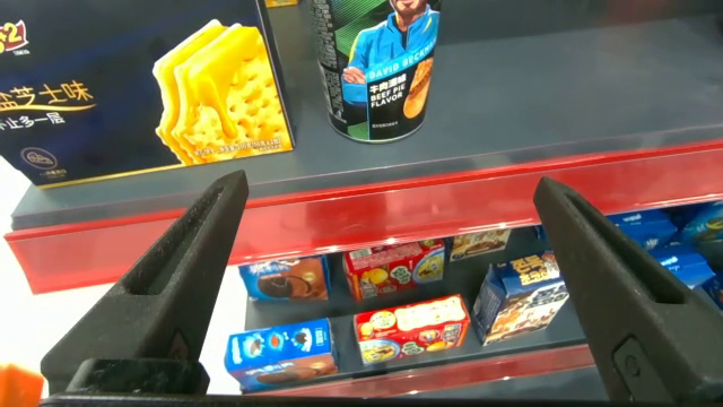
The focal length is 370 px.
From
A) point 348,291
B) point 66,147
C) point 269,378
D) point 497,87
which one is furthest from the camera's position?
point 348,291

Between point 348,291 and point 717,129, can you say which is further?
point 348,291

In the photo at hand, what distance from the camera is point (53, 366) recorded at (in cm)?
6.3

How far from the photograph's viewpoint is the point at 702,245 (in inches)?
23.12

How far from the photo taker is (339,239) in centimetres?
22.0

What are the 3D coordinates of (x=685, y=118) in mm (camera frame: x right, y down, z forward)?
(208, -58, 234)

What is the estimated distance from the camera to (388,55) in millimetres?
189

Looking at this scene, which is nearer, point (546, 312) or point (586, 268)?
point (586, 268)

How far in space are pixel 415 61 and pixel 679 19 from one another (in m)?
0.282

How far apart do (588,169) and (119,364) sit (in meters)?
0.240

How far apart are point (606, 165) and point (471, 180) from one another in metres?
0.083

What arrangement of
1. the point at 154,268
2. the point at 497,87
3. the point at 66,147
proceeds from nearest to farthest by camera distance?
the point at 154,268, the point at 66,147, the point at 497,87

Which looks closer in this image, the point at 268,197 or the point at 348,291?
the point at 268,197

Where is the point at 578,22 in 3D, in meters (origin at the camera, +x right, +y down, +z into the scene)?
(0.188, -0.160, 0.314)

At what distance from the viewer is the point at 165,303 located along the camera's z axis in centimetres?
7.7

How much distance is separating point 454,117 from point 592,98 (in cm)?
9.8

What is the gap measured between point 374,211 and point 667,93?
0.726 ft

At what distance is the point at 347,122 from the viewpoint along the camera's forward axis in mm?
220

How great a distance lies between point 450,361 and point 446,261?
0.153 m

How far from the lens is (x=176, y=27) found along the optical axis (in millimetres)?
165

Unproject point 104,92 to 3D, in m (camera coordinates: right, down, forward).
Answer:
(-0.126, -0.057, 0.180)

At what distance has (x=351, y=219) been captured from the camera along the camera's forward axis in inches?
8.48

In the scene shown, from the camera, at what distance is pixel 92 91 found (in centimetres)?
17.8
